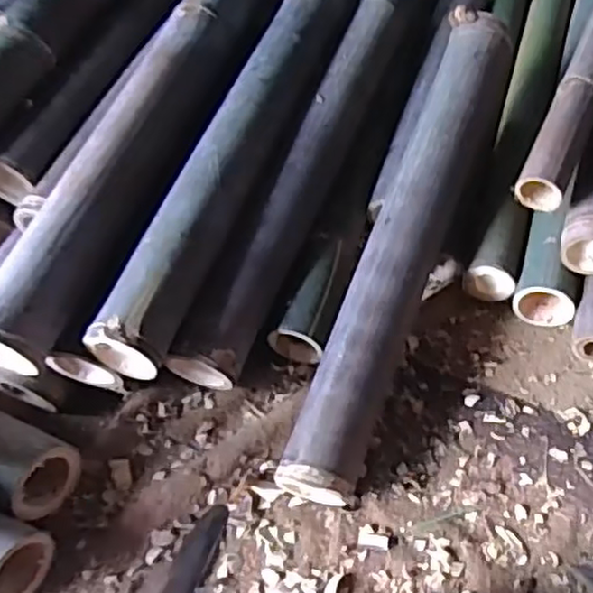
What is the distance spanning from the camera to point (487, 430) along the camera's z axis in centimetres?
69.1

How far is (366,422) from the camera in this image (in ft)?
2.217

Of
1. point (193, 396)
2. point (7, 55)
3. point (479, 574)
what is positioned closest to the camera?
point (479, 574)

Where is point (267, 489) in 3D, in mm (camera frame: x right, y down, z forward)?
(-25, 195, 701)

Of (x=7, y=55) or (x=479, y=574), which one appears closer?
(x=479, y=574)

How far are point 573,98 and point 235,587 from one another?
23.73 inches

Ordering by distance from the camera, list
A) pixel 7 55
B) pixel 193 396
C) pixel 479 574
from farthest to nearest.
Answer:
pixel 7 55 → pixel 193 396 → pixel 479 574

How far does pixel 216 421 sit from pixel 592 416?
0.395 metres

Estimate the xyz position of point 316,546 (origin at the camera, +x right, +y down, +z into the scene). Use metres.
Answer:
(0.022, 0.240, 0.659)

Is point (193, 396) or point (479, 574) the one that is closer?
point (479, 574)

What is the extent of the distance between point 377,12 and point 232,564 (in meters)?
0.676

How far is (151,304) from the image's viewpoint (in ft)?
2.231

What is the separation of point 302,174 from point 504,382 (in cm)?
31.8

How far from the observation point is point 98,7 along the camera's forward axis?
954 millimetres

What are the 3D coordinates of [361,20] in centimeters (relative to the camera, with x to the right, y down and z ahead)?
(8.8, -34.7, 89.9)

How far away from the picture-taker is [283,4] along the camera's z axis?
0.881 m

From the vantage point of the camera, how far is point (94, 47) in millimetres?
926

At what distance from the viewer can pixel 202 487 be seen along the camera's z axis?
709mm

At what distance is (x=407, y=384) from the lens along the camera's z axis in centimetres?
73.9

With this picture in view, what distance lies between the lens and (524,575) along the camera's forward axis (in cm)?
60.4

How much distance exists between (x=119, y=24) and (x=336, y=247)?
0.422 metres

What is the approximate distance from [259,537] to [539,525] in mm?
271

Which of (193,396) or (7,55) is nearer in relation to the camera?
(193,396)
